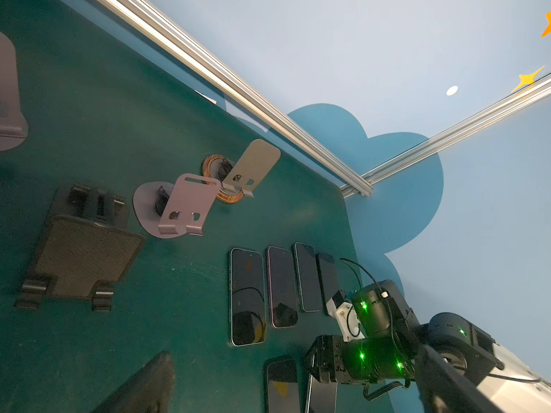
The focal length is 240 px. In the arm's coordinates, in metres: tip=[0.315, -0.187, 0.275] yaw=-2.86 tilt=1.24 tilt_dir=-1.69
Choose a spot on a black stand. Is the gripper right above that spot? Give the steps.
Black stand: pixel (82, 251)
Spot straight below the gripper: (93, 382)
Gap right in the image ≈ -0.061 m
Gap up in the image ≈ 0.085 m
Image right, in the arm's axes = (cos(yaw), sin(yaw)) = (cos(-2.86), sin(-2.86)) = (-0.961, -0.278)
Image up, in the arm's axes = (-sin(yaw), cos(yaw)) = (0.278, -0.961)
Move = gap right × image right + gap up × image up = -0.061 × (-0.961, -0.278) + 0.085 × (0.278, -0.961) = (0.082, -0.065) m
New position = tip + move = (0.315, -0.187) + (0.082, -0.065) = (0.397, -0.252) m
Distance to move = √(0.082² + (-0.065)²) = 0.105 m
Lined up (within 0.02 m)? 0.105 ≥ 0.02, so no
